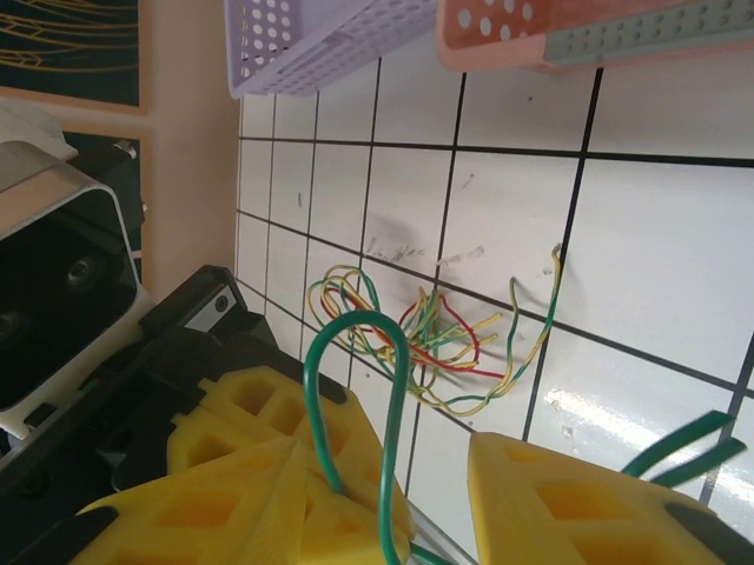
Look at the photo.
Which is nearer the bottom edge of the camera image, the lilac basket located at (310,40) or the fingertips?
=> the fingertips
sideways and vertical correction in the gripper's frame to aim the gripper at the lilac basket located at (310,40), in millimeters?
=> left: 50 millimeters, then up: 83 millimeters
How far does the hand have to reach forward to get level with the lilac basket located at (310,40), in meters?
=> 0.303 meters
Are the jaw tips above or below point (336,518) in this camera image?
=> above
